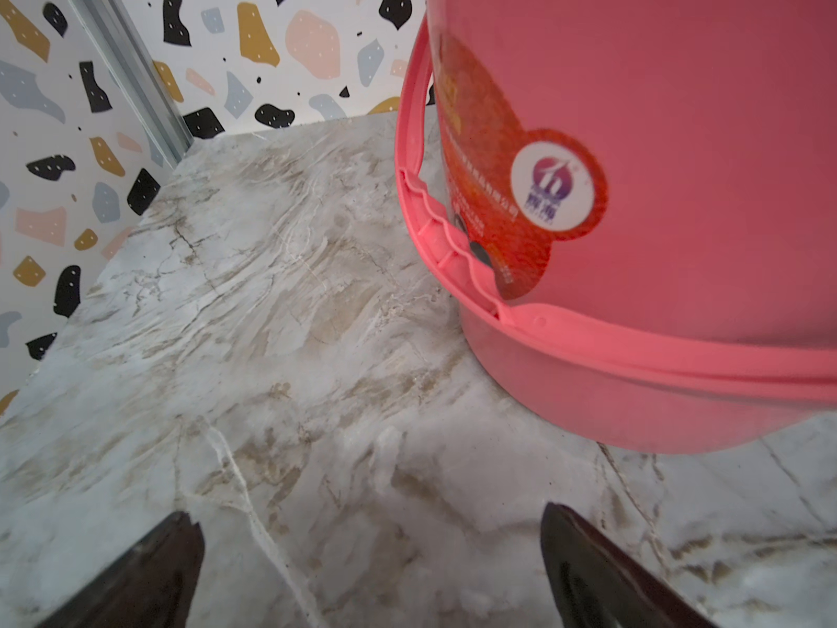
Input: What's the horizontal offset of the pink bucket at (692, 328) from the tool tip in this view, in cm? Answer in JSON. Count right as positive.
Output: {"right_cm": 7.4}
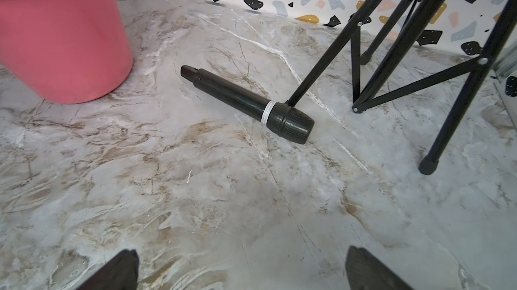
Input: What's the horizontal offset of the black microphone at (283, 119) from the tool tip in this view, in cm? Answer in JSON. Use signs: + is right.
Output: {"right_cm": 5.1}
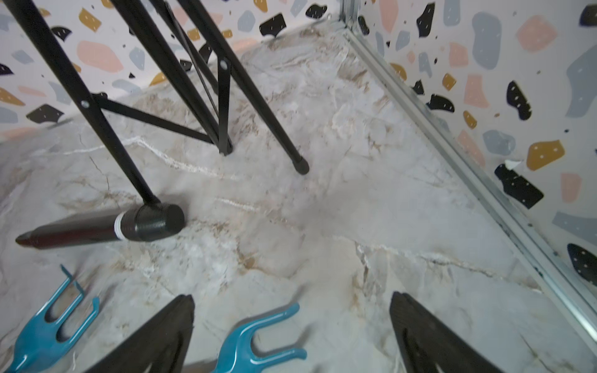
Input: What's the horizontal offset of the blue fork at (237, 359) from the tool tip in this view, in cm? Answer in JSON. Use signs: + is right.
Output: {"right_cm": -5.7}
